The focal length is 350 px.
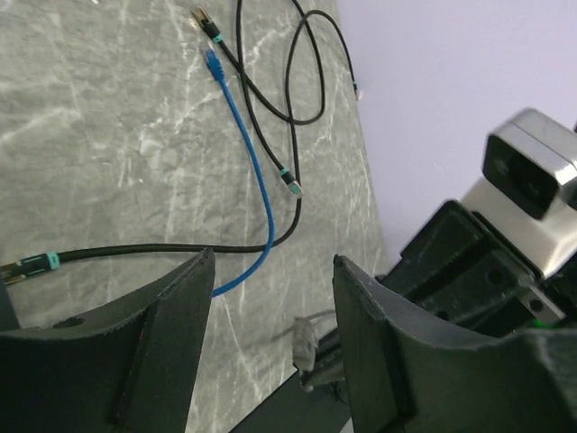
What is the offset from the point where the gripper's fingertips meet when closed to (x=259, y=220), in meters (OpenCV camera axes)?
(-0.029, -0.016, 0.289)

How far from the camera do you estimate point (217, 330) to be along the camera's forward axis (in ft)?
1.17

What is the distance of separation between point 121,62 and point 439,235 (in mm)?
298

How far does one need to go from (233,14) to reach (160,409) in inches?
19.20

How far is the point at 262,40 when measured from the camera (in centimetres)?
50.9

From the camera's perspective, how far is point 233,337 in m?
0.37

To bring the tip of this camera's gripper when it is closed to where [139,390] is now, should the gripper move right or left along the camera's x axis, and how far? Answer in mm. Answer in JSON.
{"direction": "left", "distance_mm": 26}

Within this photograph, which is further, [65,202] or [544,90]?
[544,90]

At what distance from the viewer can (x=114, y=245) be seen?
0.920 feet

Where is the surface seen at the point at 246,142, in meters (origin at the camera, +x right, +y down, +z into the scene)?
(-0.050, -0.095, 0.436)

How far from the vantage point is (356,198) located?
2.322 feet

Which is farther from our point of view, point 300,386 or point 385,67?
point 385,67

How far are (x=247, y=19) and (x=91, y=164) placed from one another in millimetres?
329

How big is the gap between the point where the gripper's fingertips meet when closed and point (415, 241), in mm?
100

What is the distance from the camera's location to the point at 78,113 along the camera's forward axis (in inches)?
10.72

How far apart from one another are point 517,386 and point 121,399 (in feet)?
0.22

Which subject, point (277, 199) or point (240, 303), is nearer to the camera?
point (240, 303)

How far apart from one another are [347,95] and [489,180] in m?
0.61

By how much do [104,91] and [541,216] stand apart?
1.056 feet

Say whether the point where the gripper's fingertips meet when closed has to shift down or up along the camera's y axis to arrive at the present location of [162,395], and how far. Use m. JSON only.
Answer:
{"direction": "down", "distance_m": 0.028}

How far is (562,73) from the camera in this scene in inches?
24.16

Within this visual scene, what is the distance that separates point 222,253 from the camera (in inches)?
14.82

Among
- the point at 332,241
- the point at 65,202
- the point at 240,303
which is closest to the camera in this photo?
the point at 65,202

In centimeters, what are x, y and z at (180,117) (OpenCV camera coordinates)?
(-10.8, -10.3, 35.8)

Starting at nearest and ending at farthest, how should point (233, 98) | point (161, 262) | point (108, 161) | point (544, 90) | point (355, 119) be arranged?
point (108, 161) → point (161, 262) → point (233, 98) → point (544, 90) → point (355, 119)

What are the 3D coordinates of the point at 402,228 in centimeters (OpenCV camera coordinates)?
(26.1, 2.2, 79.7)

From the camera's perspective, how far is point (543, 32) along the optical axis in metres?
0.62
